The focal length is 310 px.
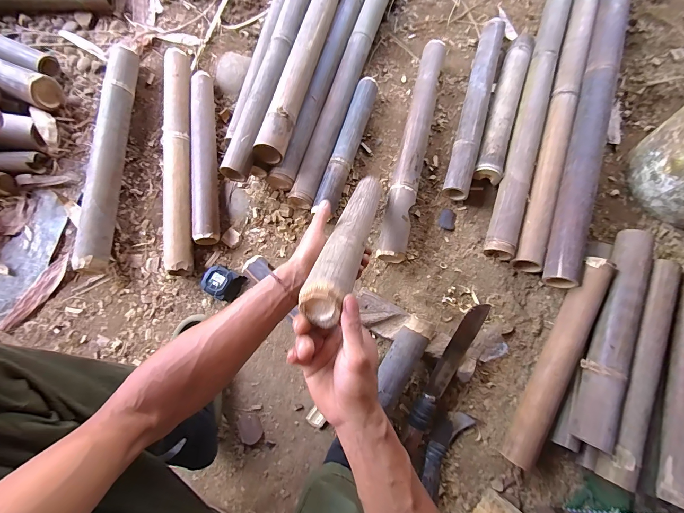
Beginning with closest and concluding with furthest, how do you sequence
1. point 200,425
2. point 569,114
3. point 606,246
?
point 200,425
point 606,246
point 569,114

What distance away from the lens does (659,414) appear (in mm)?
561

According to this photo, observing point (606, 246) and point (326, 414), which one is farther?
point (606, 246)

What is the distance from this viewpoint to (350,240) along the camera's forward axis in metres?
0.413

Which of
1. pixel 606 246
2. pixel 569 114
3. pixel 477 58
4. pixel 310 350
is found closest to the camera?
pixel 310 350

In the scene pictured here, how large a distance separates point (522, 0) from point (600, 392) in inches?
42.85

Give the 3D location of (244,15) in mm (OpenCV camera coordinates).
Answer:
(-296, -731, 946)

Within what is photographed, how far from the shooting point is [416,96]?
77.4cm

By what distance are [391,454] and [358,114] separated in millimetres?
709

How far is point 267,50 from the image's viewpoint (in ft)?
2.477

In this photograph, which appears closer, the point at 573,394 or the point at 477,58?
the point at 573,394

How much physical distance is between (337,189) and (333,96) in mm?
247

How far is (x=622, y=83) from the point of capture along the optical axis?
2.829ft

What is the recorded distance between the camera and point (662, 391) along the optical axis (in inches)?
22.13

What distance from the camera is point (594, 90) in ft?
2.363

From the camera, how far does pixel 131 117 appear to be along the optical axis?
799 millimetres

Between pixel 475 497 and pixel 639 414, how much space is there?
32.2cm

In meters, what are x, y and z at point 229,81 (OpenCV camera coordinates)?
(-0.305, -0.473, 0.846)

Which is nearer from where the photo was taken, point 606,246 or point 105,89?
point 606,246

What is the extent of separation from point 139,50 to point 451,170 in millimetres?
910

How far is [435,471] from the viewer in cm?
58.8

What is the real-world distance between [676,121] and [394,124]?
1.941 ft

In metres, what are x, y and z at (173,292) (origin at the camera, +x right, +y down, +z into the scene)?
(-0.382, 0.082, 0.709)
